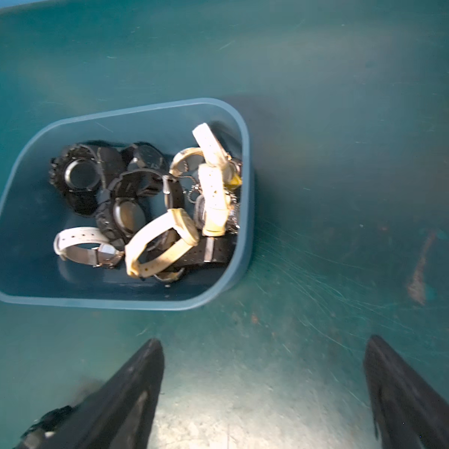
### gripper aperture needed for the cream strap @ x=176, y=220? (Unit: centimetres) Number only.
3.9

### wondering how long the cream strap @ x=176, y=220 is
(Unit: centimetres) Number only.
6.7

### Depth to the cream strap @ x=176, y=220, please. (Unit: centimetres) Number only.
20.9

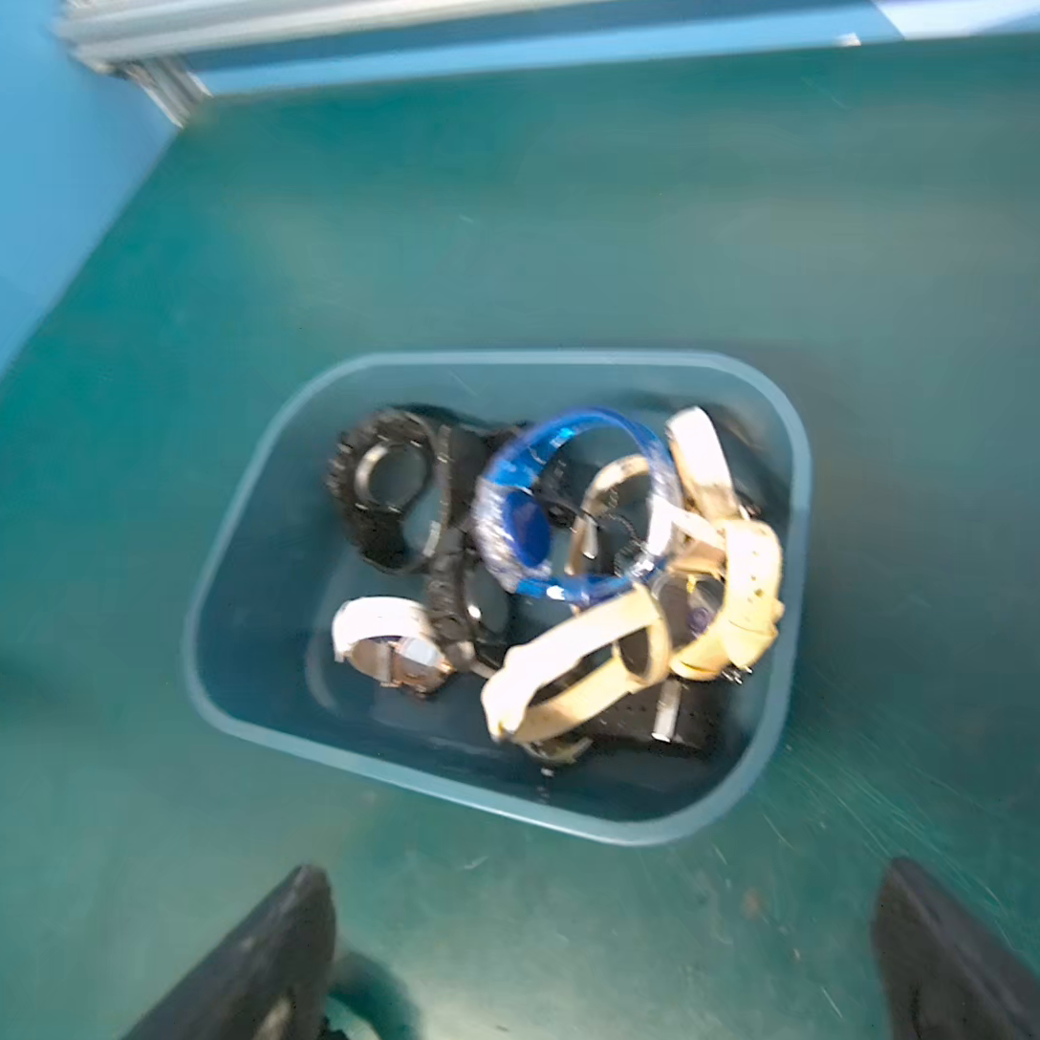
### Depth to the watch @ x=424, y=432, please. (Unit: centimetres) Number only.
29.3

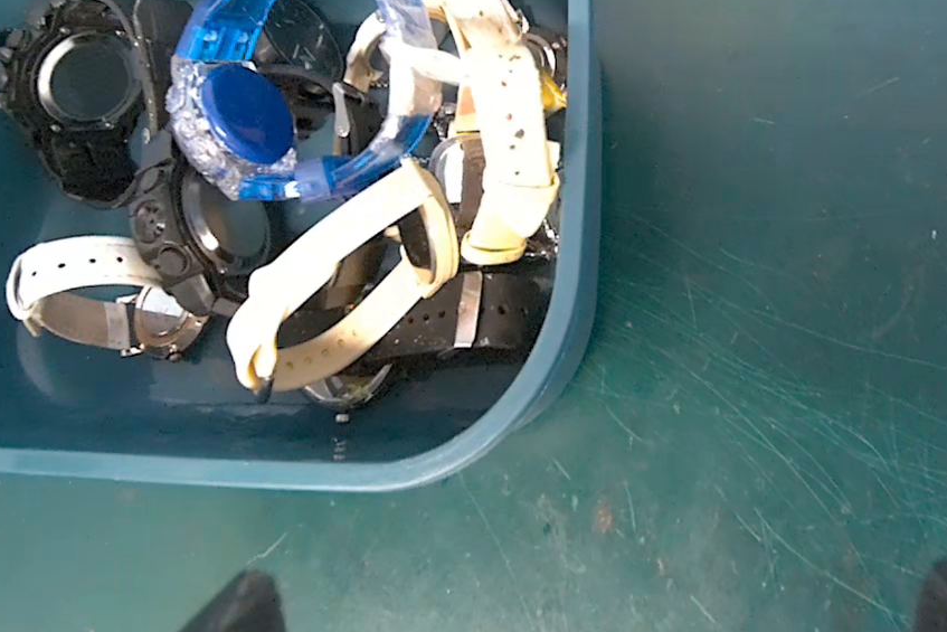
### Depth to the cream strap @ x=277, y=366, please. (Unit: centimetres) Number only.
22.1

